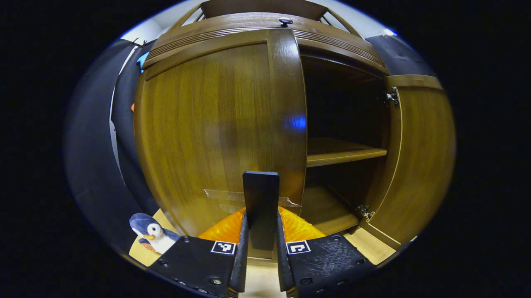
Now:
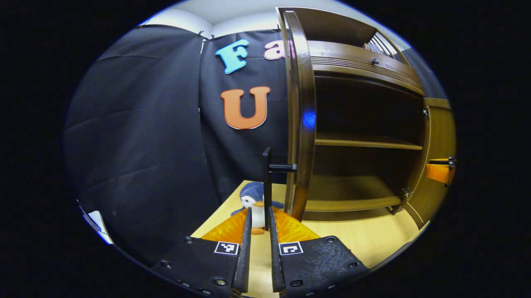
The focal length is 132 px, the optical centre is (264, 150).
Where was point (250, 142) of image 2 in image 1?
hidden
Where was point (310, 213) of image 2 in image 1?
hidden
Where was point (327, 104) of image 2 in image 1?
hidden
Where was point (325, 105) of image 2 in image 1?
hidden
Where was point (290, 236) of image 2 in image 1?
on the gripper
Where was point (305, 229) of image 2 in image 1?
on the gripper
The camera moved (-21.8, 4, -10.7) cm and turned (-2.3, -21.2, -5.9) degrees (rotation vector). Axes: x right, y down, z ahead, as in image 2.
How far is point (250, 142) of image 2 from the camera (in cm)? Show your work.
Same point in image 1: hidden, so can't triangulate
Depth by eye ≈ 76.5 cm
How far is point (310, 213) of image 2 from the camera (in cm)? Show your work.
Same point in image 1: hidden, so can't triangulate
Depth by eye ≈ 44.9 cm
